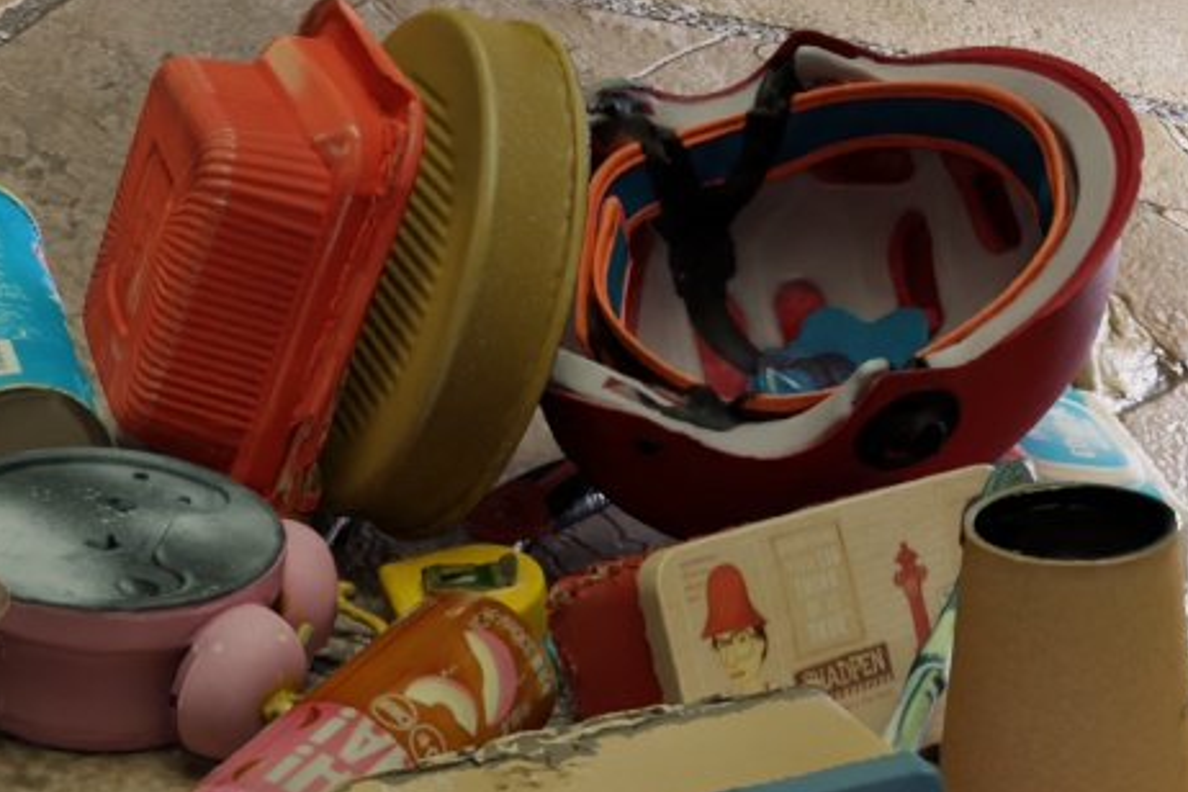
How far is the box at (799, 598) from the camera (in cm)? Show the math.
Opposite edges: (550, 593), (997, 483)
Actual size ≈ 15.1 cm
Apparent size = √((997 - 550)² + (593 - 483)²) = 460 px
Focal length ≈ 2360 px
Depth = focal length × actual size / apparent size = 2360 × 15.1 / 460 = 77.5 cm
